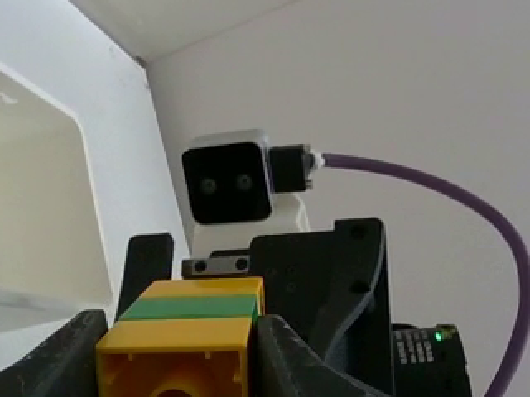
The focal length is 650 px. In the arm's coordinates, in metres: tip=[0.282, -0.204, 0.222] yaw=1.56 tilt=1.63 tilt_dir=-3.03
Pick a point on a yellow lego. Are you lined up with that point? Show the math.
Yellow lego: at (173, 359)
Going straight down, the gripper lands at: (190, 327)
Gap right in the image ≈ -0.010 m
Gap up in the image ≈ -0.018 m
Image right, in the arm's axes = (cos(yaw), sin(yaw)) = (cos(1.56), sin(1.56)) = (0.011, 1.000)
Image up, in the arm's axes = (-sin(yaw), cos(yaw)) = (-1.000, 0.011)
Move = gap right × image right + gap up × image up = -0.010 × (0.011, 1.000) + (-0.018) × (-1.000, 0.011) = (0.018, -0.010) m
New position = tip + move = (0.282, -0.204) + (0.018, -0.010) = (0.300, -0.214) m
Length of the move = √(0.018² + (-0.010)²) = 0.021 m
Lined up (within 0.02 m)? 0.021 ≥ 0.02, so no
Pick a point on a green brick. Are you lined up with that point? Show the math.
Green brick: at (202, 306)
Going straight down, the gripper lands at: (190, 327)
Gap right in the image ≈ -0.001 m
Gap up in the image ≈ 0.003 m
Image right, in the arm's axes = (cos(yaw), sin(yaw)) = (cos(1.56), sin(1.56)) = (0.011, 1.000)
Image up, in the arm's axes = (-sin(yaw), cos(yaw)) = (-1.000, 0.011)
Move = gap right × image right + gap up × image up = -0.001 × (0.011, 1.000) + 0.003 × (-1.000, 0.011) = (-0.003, -0.001) m
New position = tip + move = (0.282, -0.204) + (-0.003, -0.001) = (0.279, -0.205) m
Length of the move = √((-0.003)² + (-0.001)²) = 0.003 m
Lined up (within 0.02 m)? 0.003 < 0.02, so yes
